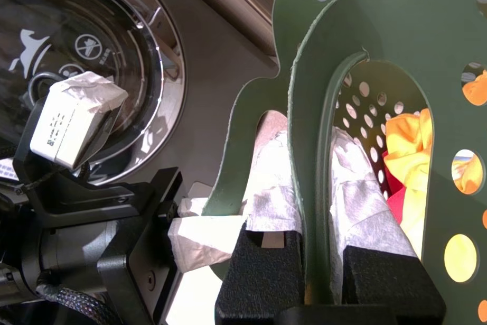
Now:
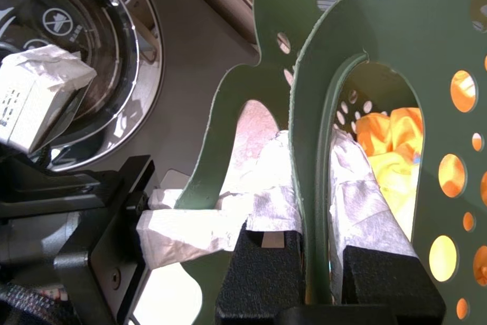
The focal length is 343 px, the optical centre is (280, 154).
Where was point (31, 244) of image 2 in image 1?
[76, 250]
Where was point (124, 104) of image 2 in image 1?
[151, 120]
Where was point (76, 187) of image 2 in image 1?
[112, 198]
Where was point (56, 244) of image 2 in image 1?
[97, 250]
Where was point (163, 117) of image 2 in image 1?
[187, 131]
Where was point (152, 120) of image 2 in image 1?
[177, 135]
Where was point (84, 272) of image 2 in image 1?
[123, 274]
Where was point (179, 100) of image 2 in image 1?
[202, 114]
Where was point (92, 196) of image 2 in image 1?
[128, 206]
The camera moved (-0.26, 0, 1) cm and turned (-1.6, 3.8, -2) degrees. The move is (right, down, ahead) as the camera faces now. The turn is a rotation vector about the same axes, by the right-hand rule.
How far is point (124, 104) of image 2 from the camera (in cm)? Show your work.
Match in image 1: (151, 120)
Lens distortion: small
With the camera's turn undone = (151, 120) rotated by (1.6, -3.8, 2) degrees = (125, 104)
Parallax in x = 125 - 124 = 1 px, too small to triangulate
Estimated depth: about 89.2 cm
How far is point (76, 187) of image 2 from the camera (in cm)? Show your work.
Match in image 1: (112, 198)
Lens distortion: small
With the camera's turn undone = (112, 198) rotated by (1.6, -3.8, 2) degrees = (82, 183)
Parallax in x = 82 - 76 = 6 px, too small to triangulate
Estimated depth: about 18.6 cm
